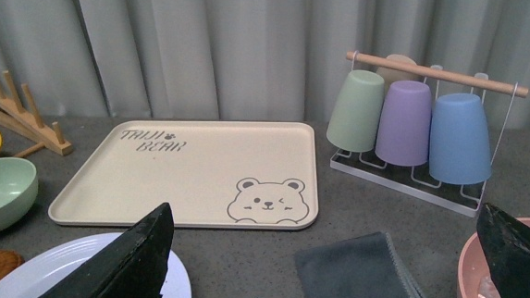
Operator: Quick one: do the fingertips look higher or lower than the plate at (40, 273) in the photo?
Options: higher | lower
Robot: higher
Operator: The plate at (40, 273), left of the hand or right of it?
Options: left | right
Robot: left
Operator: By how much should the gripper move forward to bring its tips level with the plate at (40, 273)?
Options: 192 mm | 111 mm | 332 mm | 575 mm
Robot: 192 mm
